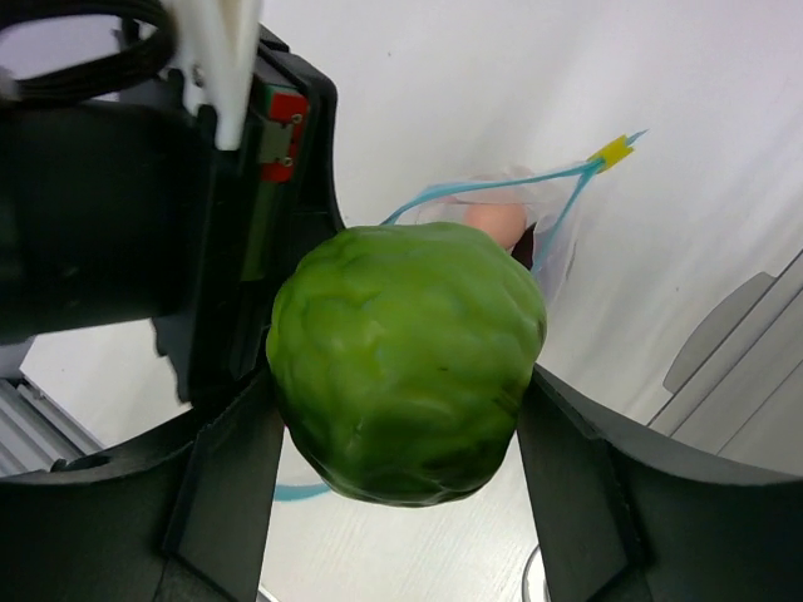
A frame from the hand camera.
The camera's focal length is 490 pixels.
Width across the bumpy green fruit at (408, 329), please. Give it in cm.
6.3 cm

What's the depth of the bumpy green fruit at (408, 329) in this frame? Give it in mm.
103 mm

